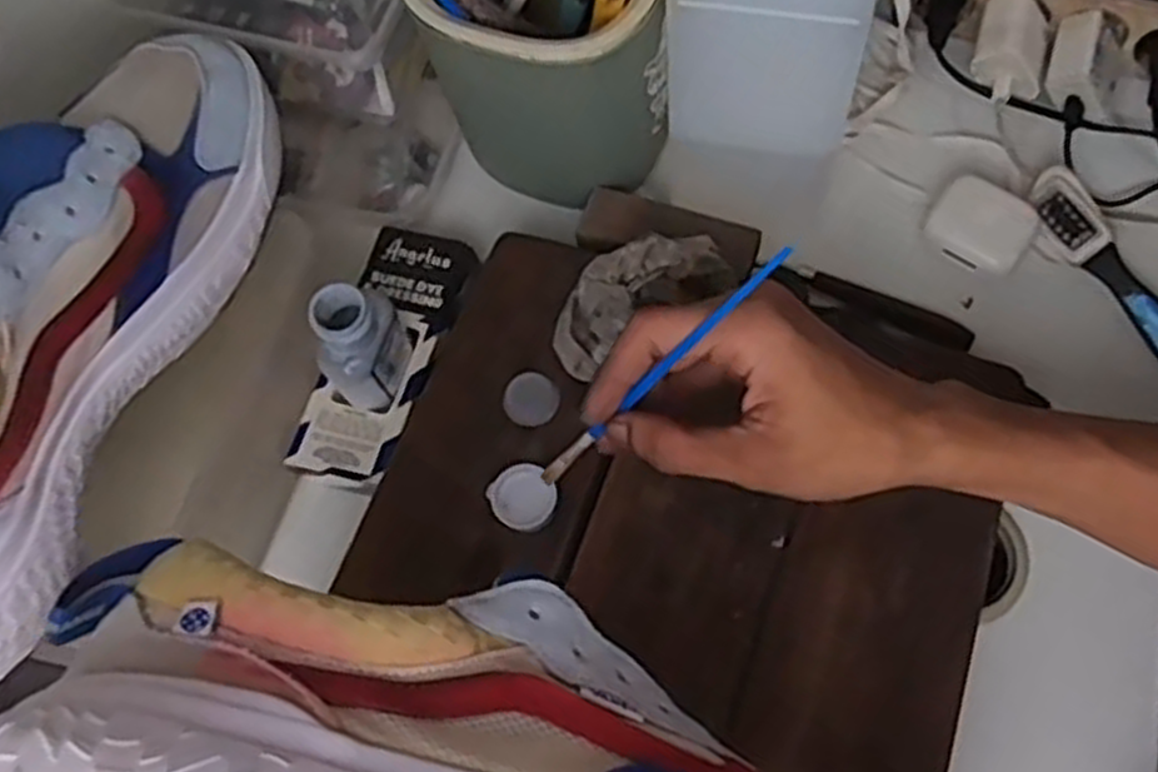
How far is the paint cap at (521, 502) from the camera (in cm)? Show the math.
Endpoints: (486, 497), (558, 497)
Physical size ≈ 3.4 cm
Size in the image = 558 - 486 = 72 px
Focal length ≈ 960 px
Distance from the camera = focal length * physical size / size in the image = 960 * 3.4 / 72 = 45.3 cm
